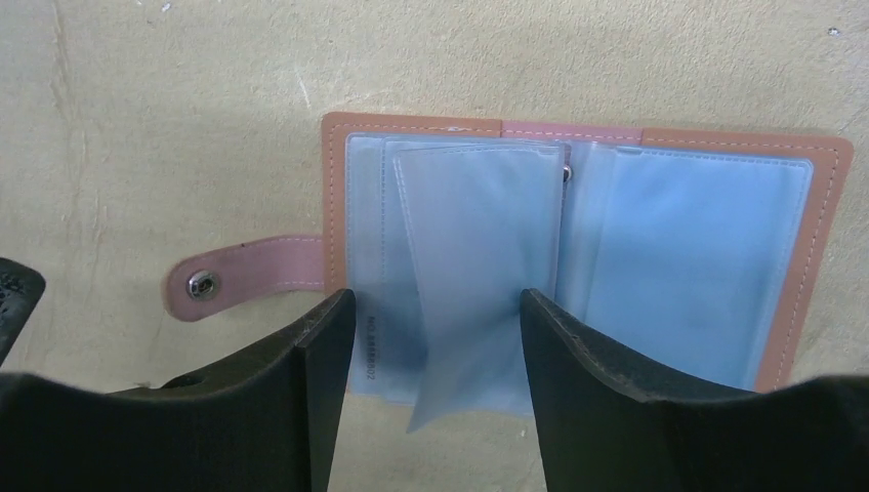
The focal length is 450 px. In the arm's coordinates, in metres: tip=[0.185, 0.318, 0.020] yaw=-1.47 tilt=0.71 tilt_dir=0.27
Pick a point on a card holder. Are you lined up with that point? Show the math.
Card holder: pixel (820, 215)
Going straight down, the gripper lands at: (440, 295)
Error right in the image ≈ 0.119 m
Error up in the image ≈ 0.029 m
Image right, in the arm's axes = (cos(yaw), sin(yaw)) = (cos(-1.47), sin(-1.47)) = (0.101, -0.995)
Image up, in the arm's axes = (-sin(yaw), cos(yaw)) = (0.995, 0.101)
Move = error right * image right + error up * image up = 0.119 * (0.101, -0.995) + 0.029 * (0.995, 0.101) = (0.041, -0.115) m
Target = tip + move = (0.185, 0.318) + (0.041, -0.115) = (0.226, 0.203) m
Distance to move = sqrt(0.041^2 + (-0.115)^2) = 0.122 m
Lined up (within 0.02 m)? 0.122 >= 0.02, so no
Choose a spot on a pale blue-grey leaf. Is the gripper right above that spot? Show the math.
Pale blue-grey leaf: pixel (471, 256)
Going straight down, the gripper lands at: (440, 295)
Error right in the image ≈ 0.010 m
Error up in the image ≈ 0.014 m
Image right, in the arm's axes = (cos(yaw), sin(yaw)) = (cos(-1.47), sin(-1.47)) = (0.101, -0.995)
Image up, in the arm's axes = (-sin(yaw), cos(yaw)) = (0.995, 0.101)
Move = error right * image right + error up * image up = 0.010 * (0.101, -0.995) + 0.014 * (0.995, 0.101) = (0.015, -0.009) m
Target = tip + move = (0.185, 0.318) + (0.015, -0.009) = (0.200, 0.309) m
Distance to move = sqrt(0.015^2 + (-0.009)^2) = 0.017 m
Lined up (within 0.02 m)? 0.017 < 0.02, so yes
